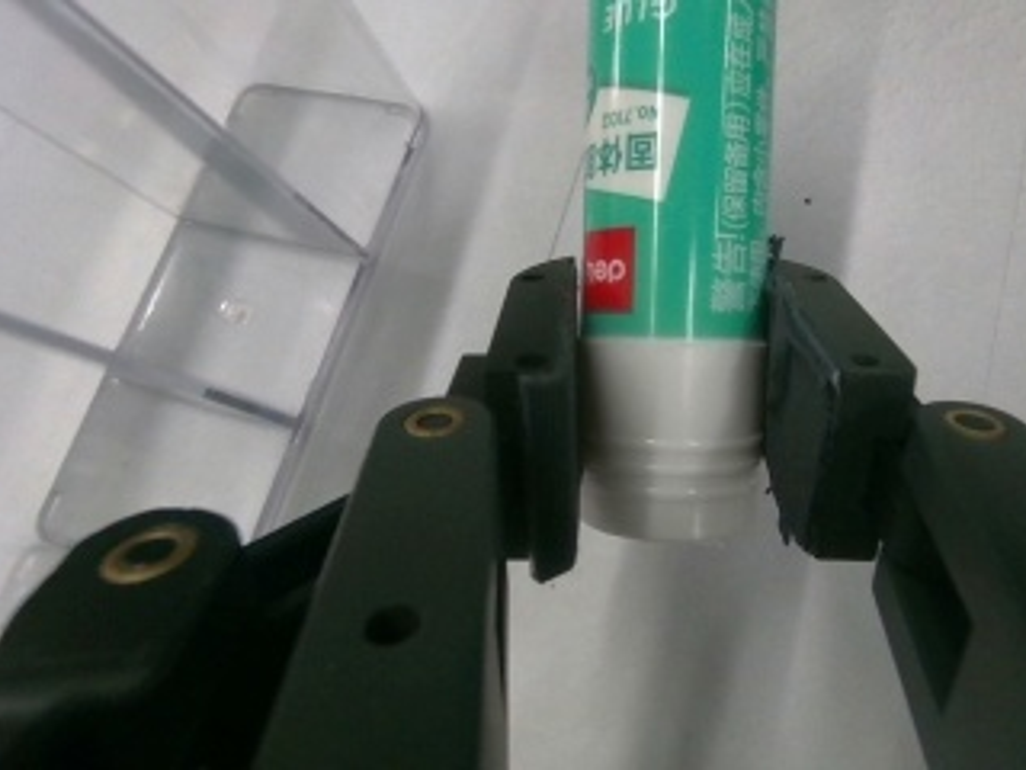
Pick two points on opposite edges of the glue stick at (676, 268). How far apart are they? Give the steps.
True span: about 2.3 cm
Edges: (578, 267), (767, 270)
Span in pixels = sqrt((767 - 578)^2 + (270 - 267)^2) = 189 px
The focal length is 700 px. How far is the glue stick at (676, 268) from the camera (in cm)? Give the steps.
Depth = focal length * true span / span in pixels = 700 * 2.3 / 189 = 8.5 cm
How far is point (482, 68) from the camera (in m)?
0.172
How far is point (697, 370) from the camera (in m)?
0.080
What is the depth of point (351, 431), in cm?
15.1
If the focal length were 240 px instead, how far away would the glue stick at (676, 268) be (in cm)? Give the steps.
Depth = focal length * true span / span in pixels = 240 * 2.3 / 189 = 2.9 cm
